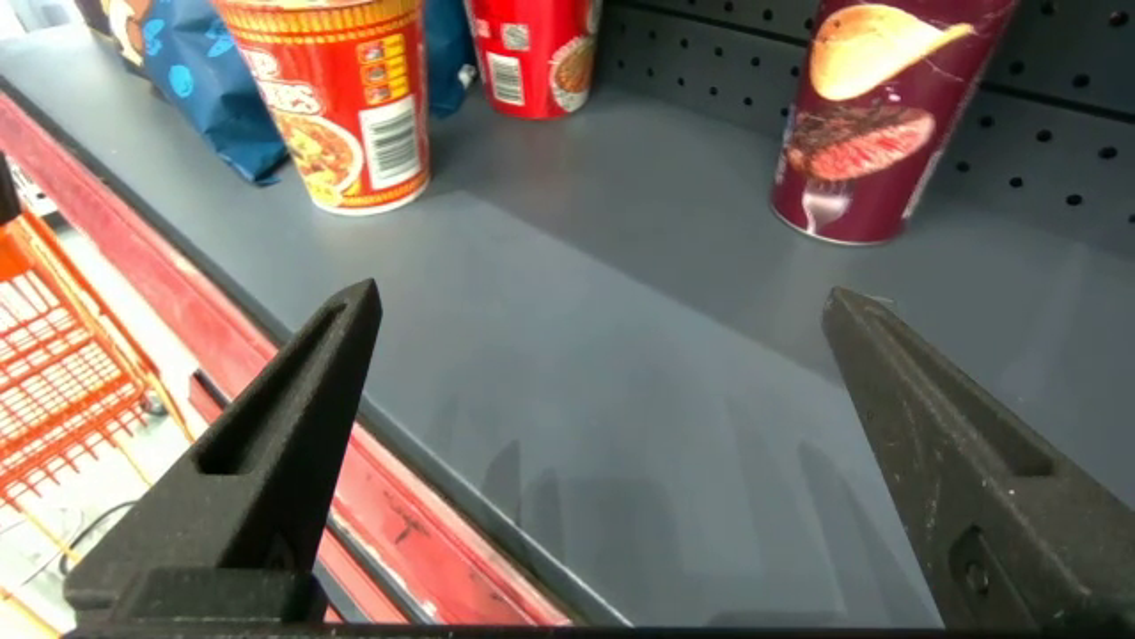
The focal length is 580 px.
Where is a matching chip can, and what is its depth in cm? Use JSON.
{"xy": [876, 116], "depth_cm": 23.7}
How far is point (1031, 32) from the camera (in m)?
0.258
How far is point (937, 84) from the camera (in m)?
0.224
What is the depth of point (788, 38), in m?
0.310
